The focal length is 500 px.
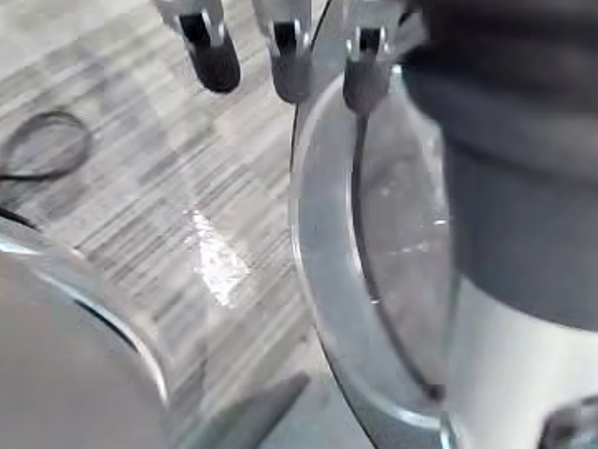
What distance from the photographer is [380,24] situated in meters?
0.112

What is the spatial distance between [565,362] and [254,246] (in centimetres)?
59.0

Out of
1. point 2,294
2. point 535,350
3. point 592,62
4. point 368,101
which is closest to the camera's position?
point 592,62

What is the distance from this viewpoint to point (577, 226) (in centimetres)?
6.9

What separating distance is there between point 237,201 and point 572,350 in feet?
1.938

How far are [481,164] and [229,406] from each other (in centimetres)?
62.6

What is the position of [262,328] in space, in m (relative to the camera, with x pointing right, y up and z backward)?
(-0.047, -0.135, -0.669)

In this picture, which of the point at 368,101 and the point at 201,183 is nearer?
the point at 368,101

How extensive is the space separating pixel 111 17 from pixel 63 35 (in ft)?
0.197

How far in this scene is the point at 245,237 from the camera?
0.666 m

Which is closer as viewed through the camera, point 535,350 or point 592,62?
point 592,62

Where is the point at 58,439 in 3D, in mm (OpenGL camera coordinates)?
(-87, -78, -195)

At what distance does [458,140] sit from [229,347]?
1.998 ft

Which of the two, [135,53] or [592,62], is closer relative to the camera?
[592,62]

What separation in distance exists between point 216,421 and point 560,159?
0.634 metres

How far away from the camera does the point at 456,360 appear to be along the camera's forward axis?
0.112 m

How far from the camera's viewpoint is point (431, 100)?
0.217ft

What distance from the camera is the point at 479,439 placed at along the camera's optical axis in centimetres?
12.6

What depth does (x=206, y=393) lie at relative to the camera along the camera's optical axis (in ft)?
2.060

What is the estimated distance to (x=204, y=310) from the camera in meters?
0.633

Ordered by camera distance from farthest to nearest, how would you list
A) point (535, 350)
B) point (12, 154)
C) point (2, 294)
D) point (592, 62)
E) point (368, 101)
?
point (12, 154) > point (2, 294) > point (368, 101) > point (535, 350) > point (592, 62)

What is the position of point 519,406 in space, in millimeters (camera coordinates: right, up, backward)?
(47, -39, -107)

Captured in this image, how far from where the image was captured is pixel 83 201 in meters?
0.572
